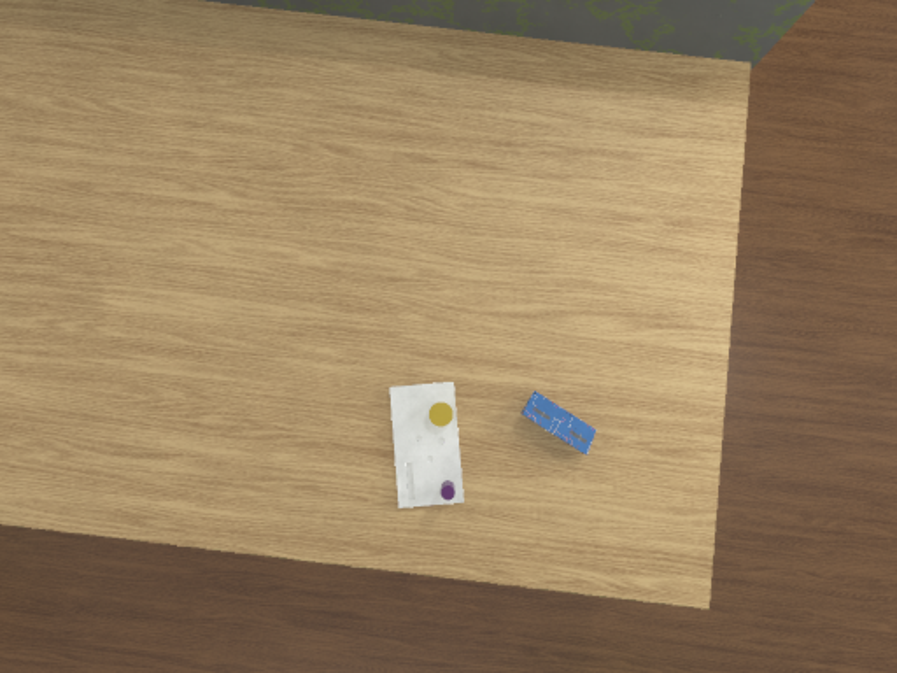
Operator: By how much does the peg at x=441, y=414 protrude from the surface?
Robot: 17 millimetres
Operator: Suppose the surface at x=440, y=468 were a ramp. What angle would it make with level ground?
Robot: 1 deg
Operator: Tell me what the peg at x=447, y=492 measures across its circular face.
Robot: 21 millimetres
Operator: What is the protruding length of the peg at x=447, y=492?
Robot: 60 millimetres
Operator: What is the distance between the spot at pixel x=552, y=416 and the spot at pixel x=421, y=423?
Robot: 202 millimetres
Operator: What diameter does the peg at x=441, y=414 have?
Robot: 37 millimetres
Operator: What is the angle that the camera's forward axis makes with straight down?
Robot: 5 deg
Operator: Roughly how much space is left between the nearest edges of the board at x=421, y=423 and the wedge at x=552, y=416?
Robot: 99 millimetres
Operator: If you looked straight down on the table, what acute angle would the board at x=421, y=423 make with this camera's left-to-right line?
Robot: 85 deg
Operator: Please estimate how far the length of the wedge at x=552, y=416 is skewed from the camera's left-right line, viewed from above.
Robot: 33 deg
